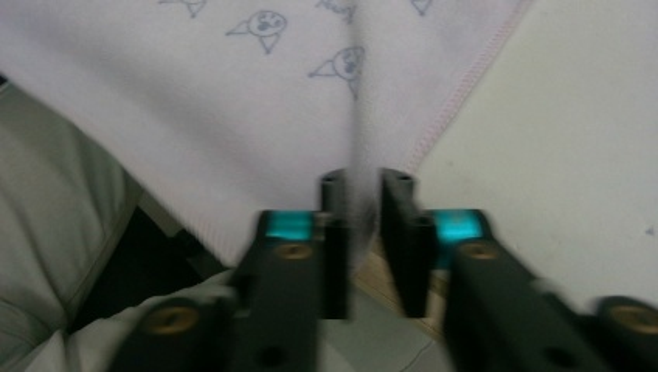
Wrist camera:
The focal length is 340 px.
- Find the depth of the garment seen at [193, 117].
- Around 15.9 cm
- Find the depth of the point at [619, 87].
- Around 15.4 cm
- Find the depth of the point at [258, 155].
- Around 14.9 cm
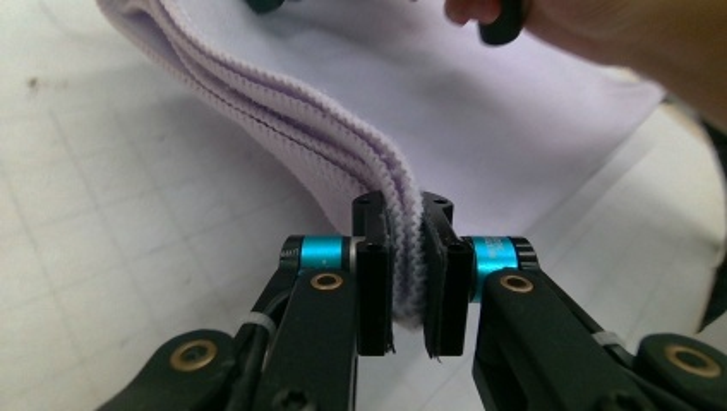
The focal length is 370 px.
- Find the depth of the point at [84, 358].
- Around 10.3 cm
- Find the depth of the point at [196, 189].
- Around 14.4 cm
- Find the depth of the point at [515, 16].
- Around 18.8 cm
